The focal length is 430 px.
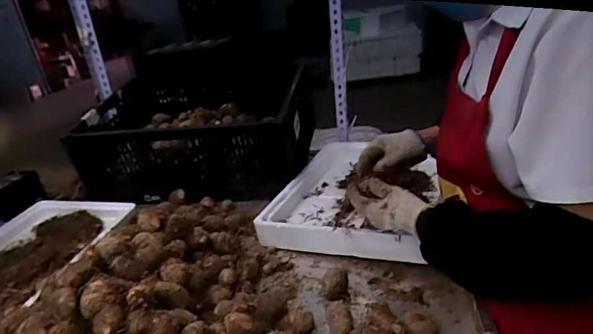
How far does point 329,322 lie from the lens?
2.141ft

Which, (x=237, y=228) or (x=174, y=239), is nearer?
(x=174, y=239)

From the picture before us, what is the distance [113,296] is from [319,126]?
1601 mm

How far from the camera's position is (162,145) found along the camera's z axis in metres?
1.053

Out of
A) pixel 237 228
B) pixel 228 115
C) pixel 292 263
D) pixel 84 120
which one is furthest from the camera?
pixel 228 115

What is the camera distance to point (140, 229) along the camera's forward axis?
2.506 ft

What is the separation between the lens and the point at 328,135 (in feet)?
6.770

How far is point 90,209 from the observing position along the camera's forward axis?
104.0 cm

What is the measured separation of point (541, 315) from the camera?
0.535m

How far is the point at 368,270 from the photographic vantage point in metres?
0.772

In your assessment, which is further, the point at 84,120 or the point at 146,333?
the point at 84,120

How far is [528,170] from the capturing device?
1.494ft

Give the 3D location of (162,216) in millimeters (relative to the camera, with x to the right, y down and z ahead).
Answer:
(-253, 94, 806)

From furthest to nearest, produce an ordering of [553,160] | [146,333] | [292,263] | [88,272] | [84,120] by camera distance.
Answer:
[84,120], [292,263], [88,272], [146,333], [553,160]

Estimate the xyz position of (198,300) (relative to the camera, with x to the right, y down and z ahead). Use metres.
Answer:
(-0.154, 0.210, 0.674)

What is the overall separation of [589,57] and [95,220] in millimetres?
957

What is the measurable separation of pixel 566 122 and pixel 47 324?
2.160 ft

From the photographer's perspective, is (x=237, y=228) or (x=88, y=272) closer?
(x=88, y=272)

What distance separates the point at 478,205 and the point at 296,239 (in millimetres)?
352

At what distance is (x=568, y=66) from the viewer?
1.332ft

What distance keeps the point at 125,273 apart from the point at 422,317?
0.441 meters

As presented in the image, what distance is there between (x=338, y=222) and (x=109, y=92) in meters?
0.766

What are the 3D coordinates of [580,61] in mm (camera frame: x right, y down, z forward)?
(266, -99, 401)
